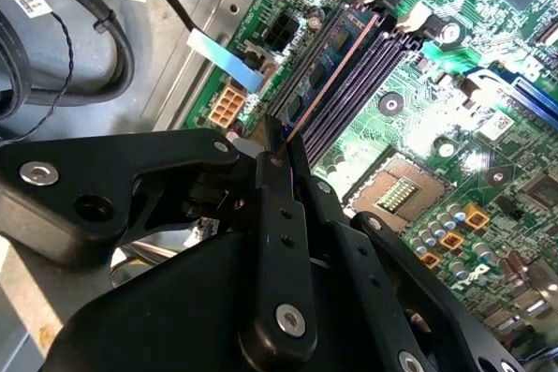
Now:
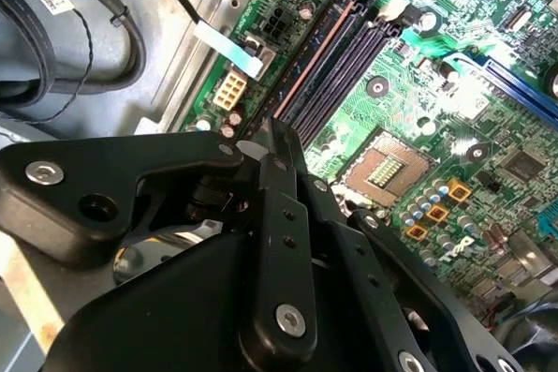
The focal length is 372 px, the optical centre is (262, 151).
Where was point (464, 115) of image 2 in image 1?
[486, 136]
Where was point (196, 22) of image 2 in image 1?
[189, 29]
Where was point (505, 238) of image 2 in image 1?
[524, 268]
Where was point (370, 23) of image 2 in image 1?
[386, 34]
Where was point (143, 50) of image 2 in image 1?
[131, 58]
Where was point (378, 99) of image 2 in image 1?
[391, 117]
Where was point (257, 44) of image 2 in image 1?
[259, 55]
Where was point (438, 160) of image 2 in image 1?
[455, 184]
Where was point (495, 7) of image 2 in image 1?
[527, 18]
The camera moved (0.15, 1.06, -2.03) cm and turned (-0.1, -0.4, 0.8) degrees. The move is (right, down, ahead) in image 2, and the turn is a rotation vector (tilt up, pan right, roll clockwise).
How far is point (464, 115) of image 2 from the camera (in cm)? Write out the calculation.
Match in image 1: (486, 136)
Lens distortion: small
Corrected for the turn = (486, 136) rotated by (0.1, 0.4, -0.8) degrees = (489, 132)
Parallax in x = 489 − 464 = 25 px
Pixels from centre = 489 − 262 = 227 px
Depth = (focal length × move right − pixels from centre × move ahead) / parallax = (372 × 0.15 − 227 × (-2.03)) / 25 = (55.8 − (-460.81)) / 25 = 516.61 / 25 = 20.7 cm
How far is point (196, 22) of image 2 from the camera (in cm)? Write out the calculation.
Match in image 1: (189, 29)
Lens distortion: small
Corrected for the turn = (189, 29) rotated by (0.1, 0.4, -0.8) degrees = (190, 29)
Parallax in y = 29 − 22 = 7 px, too small to triangulate
Depth ≈ 17.6 cm
